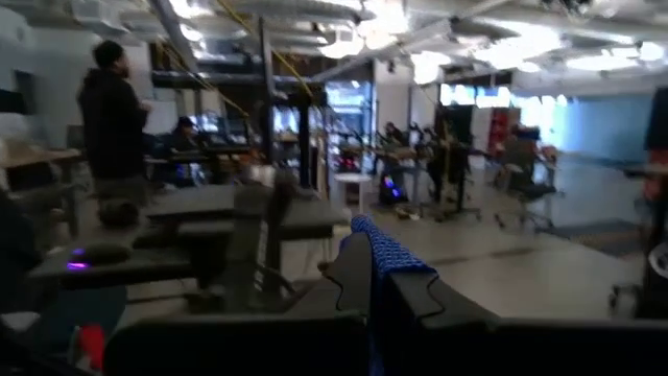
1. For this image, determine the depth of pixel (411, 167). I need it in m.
5.27m
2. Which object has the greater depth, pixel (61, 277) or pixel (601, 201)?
pixel (601, 201)
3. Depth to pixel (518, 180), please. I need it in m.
4.32m
